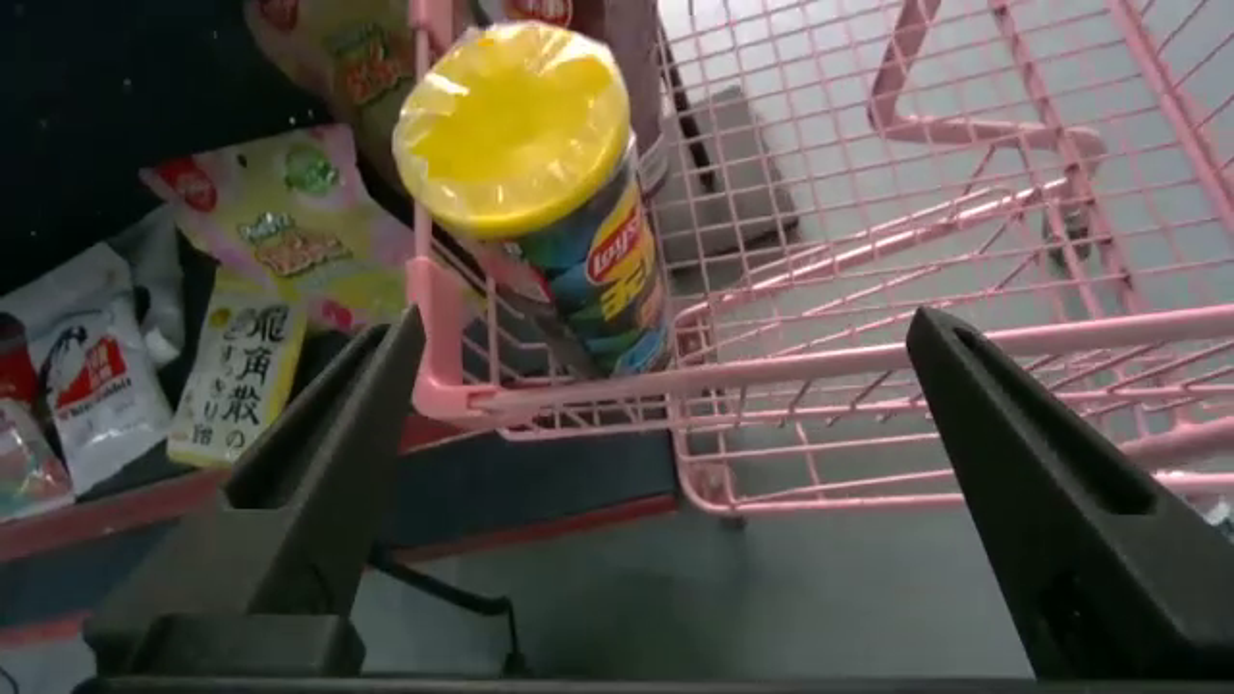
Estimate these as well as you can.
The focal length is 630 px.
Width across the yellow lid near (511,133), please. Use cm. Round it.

7

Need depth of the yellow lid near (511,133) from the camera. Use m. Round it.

0.18

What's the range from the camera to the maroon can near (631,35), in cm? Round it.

29

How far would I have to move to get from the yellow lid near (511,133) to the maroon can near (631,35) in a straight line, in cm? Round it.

15

